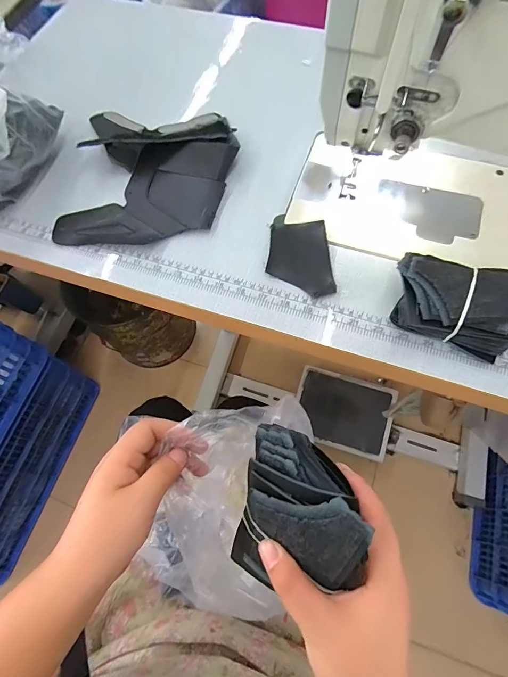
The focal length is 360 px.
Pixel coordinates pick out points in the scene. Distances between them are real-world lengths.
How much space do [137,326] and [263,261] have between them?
0.577m

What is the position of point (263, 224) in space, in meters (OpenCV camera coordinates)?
(0.011, -0.136, 0.429)

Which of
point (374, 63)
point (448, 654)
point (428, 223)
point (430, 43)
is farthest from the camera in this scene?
point (448, 654)

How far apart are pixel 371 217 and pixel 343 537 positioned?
35.6cm

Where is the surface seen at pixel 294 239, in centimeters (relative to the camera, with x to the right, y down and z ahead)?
(4.7, -11.3, 41.1)

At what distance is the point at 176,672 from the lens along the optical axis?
299 millimetres

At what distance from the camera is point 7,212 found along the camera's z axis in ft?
1.496

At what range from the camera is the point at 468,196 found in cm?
43.3

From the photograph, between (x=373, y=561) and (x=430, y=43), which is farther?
(x=430, y=43)

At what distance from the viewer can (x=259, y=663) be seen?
1.104 ft

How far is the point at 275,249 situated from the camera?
410 millimetres

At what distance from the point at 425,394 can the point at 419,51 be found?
0.500 metres

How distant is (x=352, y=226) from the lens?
1.395ft

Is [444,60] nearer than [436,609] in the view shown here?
Yes

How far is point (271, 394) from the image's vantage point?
109.4cm

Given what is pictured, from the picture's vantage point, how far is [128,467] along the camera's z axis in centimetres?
26.5

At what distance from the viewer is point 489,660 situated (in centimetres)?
86.2

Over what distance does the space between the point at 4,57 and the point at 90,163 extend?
10.24 inches

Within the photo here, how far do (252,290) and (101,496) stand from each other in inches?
9.61

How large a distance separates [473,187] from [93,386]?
3.402 ft

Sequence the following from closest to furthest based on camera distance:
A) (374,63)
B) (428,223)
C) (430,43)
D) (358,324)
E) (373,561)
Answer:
1. (373,561)
2. (430,43)
3. (374,63)
4. (358,324)
5. (428,223)

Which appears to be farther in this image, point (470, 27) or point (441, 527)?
point (441, 527)

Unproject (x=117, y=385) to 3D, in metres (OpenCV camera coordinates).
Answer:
(-0.431, 0.147, 1.133)
